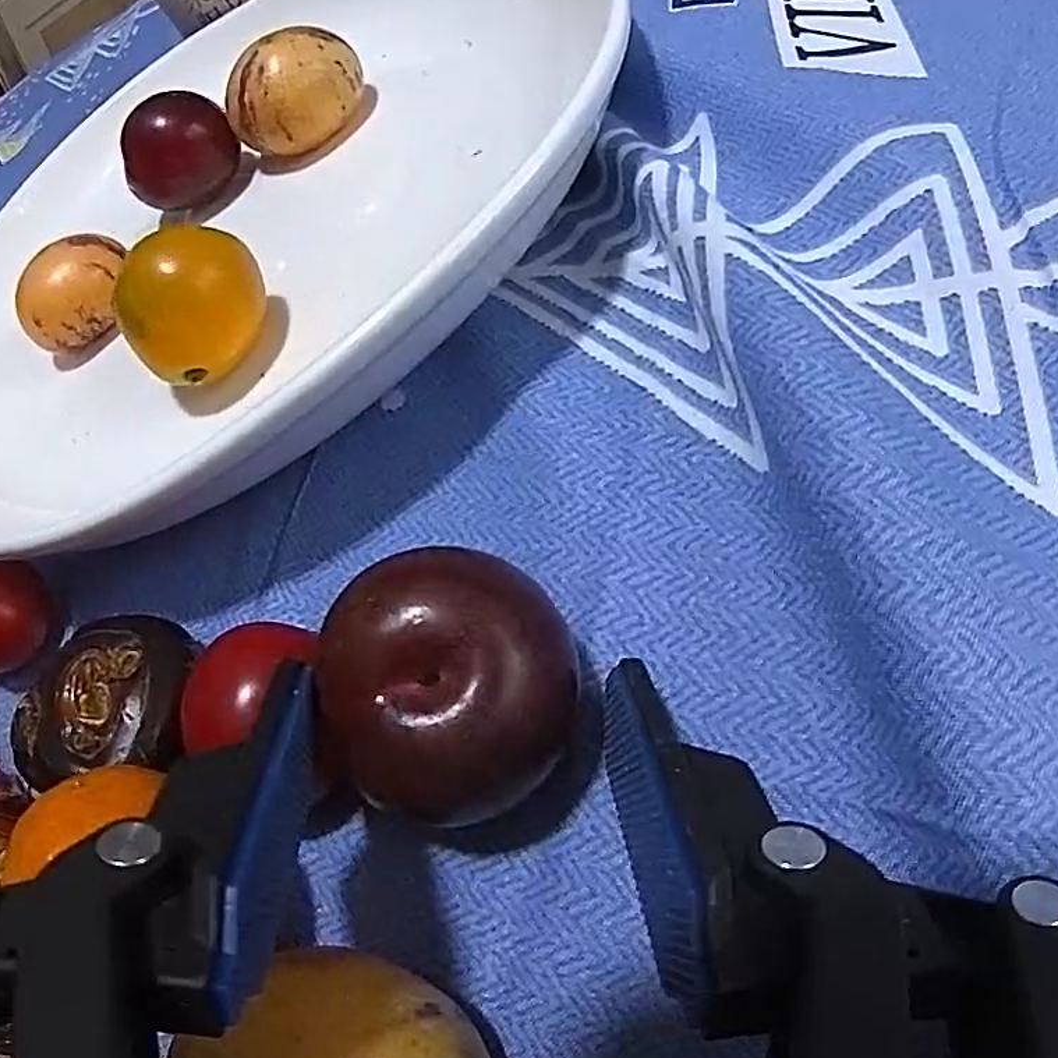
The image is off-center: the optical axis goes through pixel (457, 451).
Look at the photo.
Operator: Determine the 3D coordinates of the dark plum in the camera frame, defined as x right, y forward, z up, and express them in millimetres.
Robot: (-2, 112, -29)
